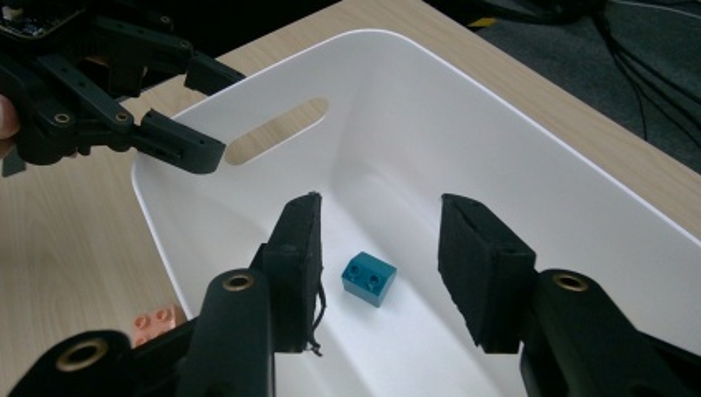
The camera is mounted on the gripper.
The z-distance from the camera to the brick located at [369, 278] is 261 mm.
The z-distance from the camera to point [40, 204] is 353 mm.
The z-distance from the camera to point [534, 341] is 69 mm.
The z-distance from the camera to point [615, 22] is 1447 mm.
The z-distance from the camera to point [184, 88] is 432 mm.
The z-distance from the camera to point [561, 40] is 1407 mm.
